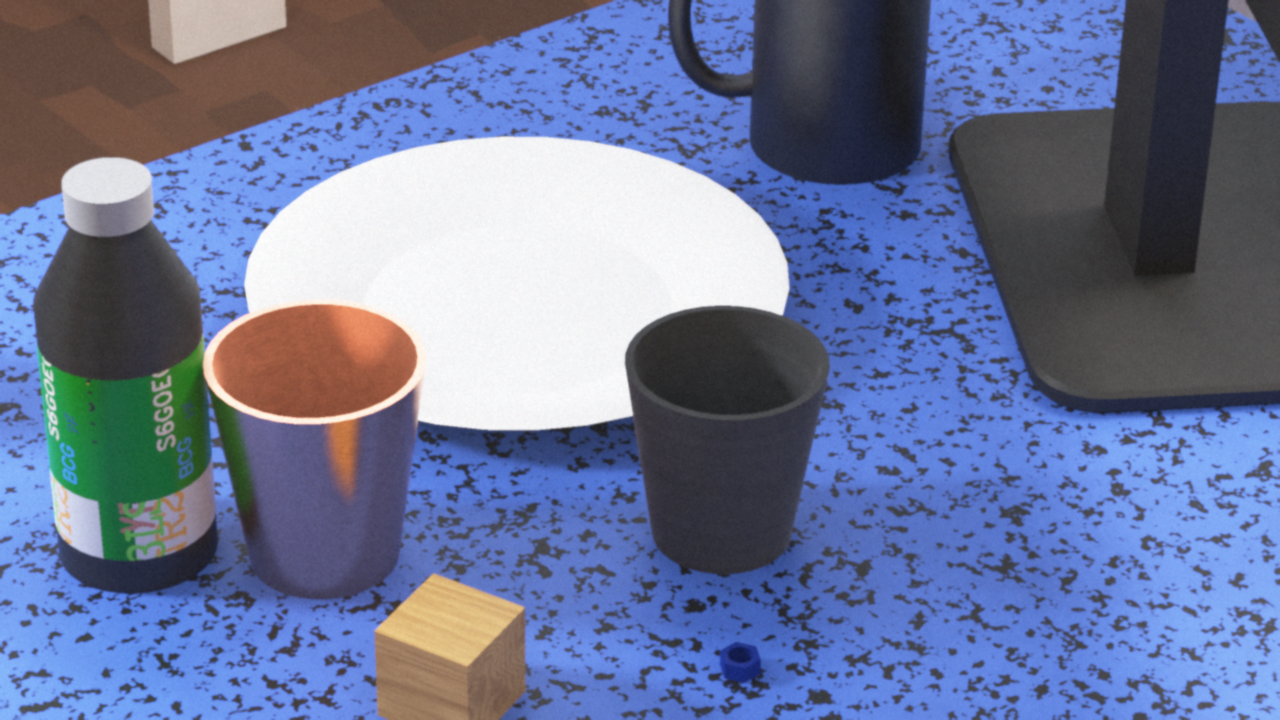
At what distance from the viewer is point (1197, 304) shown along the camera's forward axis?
1.344m

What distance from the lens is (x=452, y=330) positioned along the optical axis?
133.2 cm

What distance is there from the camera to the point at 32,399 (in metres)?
1.296

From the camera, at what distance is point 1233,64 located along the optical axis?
1.529 m

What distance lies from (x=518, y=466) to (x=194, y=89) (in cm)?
168.9

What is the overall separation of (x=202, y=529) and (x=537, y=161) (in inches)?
11.25

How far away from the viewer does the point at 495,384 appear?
130.1cm

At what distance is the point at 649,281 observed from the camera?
1364 millimetres

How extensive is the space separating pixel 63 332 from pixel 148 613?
11.2 centimetres

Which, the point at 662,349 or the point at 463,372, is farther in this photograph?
the point at 463,372

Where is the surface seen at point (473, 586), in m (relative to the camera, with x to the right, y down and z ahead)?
(-0.060, 0.081, 1.202)

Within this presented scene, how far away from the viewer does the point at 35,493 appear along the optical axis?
1.245 m

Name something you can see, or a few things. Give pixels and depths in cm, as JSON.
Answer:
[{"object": "cup", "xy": [318, 470], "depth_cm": 115.3}, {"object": "bottle", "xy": [124, 390], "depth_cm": 114.7}]

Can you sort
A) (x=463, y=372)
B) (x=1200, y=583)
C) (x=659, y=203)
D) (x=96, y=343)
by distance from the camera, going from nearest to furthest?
(x=96, y=343) < (x=1200, y=583) < (x=463, y=372) < (x=659, y=203)

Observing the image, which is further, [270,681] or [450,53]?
[450,53]

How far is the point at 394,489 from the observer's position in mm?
1179

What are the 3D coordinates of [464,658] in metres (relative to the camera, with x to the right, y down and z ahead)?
(-0.058, 0.099, 1.111)

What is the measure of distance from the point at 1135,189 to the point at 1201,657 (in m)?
0.248
